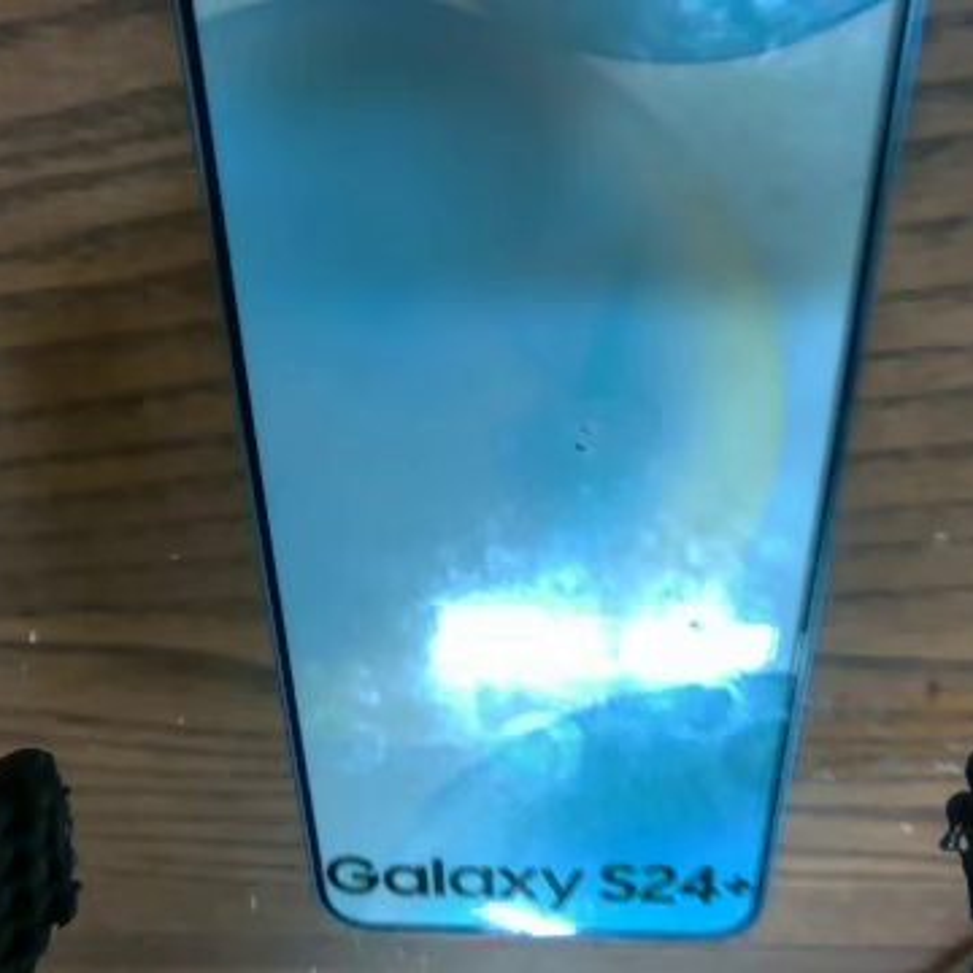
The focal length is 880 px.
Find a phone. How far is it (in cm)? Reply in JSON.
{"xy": [547, 190], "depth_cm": 9.6}
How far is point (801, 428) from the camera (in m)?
0.11
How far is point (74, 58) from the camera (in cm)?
10.0
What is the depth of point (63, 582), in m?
0.13
